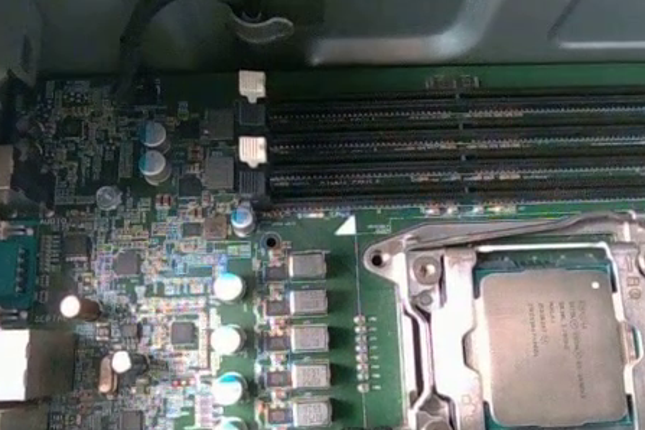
Q1. open gripper how much for the chip at pixel (557, 347)?
A1. 4.3 centimetres

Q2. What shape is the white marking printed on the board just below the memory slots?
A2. A triangle

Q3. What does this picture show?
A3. It shows a close view of a green computer motherboard with a processor in its socket and a row of memory slots.

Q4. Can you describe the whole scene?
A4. A green computer motherboard sits inside a metal case, with a processor held in a metal socket frame at the lower right. Long dark memory slots run across the upper part of the board, some with white latches at their left ends. Capacitors, small chips and other electronic parts fill the left side, with port connectors along the edge.

